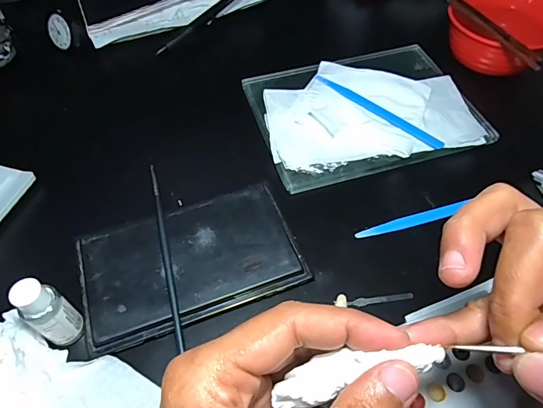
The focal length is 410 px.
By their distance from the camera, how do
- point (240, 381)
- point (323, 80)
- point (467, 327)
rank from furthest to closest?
point (323, 80) > point (467, 327) > point (240, 381)

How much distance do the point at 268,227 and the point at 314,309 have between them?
0.495ft

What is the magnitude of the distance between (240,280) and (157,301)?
56 mm

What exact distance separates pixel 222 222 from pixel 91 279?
0.098 m

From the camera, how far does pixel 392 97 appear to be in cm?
38.2

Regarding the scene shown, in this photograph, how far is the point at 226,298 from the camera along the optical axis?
0.278 meters

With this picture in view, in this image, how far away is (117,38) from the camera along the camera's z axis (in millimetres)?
455

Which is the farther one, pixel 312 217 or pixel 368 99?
pixel 368 99

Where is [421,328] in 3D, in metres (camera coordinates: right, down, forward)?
(0.062, 0.051, 0.168)

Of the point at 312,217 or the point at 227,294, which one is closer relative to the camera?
the point at 227,294

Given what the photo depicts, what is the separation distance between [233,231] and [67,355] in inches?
5.33

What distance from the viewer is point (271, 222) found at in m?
0.308

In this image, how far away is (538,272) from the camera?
0.144 metres

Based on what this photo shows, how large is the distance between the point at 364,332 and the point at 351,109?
26.0 centimetres

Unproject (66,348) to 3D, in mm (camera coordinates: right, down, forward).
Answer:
(-134, 94, 267)

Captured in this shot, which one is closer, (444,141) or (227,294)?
(227,294)

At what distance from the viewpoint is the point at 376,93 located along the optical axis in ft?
1.266

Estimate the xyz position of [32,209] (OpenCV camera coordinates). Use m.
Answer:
(-0.204, 0.005, 0.349)

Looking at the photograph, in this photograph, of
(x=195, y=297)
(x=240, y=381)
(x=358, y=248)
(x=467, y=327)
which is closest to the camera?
(x=240, y=381)

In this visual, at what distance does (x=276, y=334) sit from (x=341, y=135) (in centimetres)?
23.9

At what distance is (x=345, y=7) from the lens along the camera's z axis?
581mm

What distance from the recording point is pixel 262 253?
0.291 m

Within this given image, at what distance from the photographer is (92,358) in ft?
0.847
